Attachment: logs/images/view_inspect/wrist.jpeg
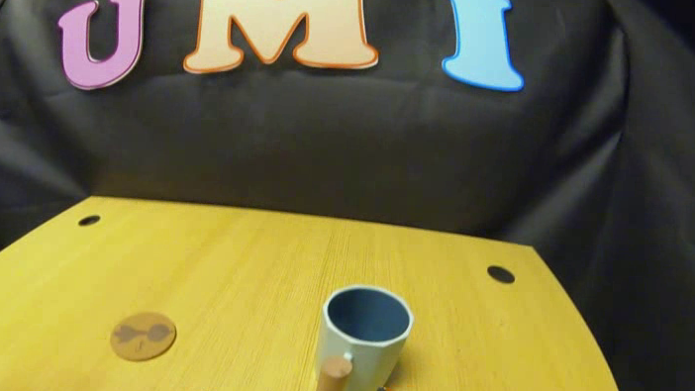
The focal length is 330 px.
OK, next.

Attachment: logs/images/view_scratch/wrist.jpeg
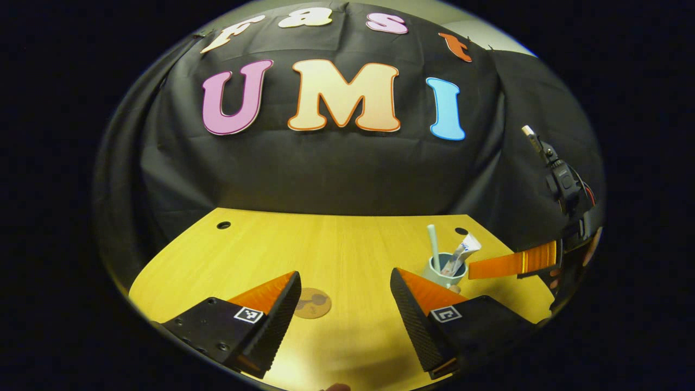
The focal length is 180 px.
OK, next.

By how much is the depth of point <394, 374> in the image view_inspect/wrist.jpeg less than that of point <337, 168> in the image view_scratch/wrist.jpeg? 266 millimetres.
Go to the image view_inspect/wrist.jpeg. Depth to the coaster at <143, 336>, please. 274 millimetres.
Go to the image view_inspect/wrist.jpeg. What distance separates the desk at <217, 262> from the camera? 455 millimetres.
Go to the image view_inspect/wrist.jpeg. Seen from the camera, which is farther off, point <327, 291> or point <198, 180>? Point <198, 180>.
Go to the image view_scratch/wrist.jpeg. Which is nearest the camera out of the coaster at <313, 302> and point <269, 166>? The coaster at <313, 302>.
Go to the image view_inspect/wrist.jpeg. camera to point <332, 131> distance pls 599 millimetres.
